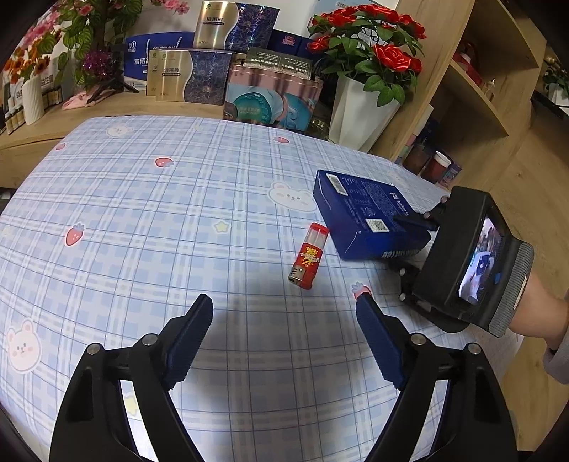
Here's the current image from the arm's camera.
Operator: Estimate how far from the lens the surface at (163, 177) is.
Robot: about 24.4 cm
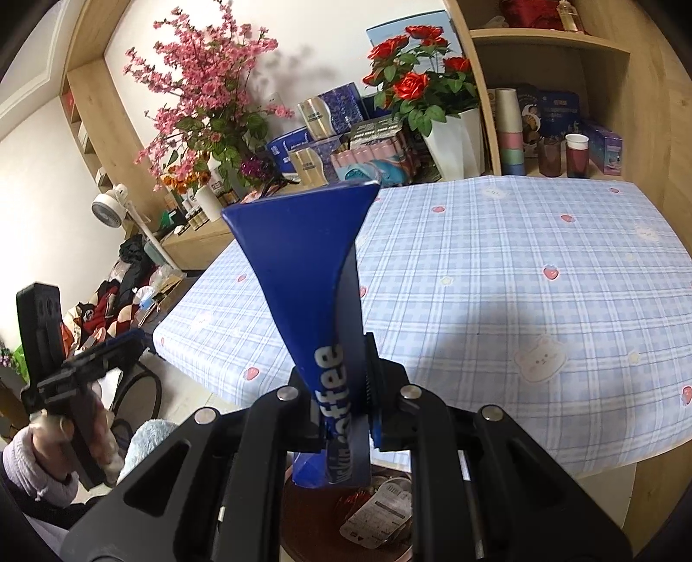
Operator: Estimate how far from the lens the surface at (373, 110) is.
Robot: about 75.9 cm
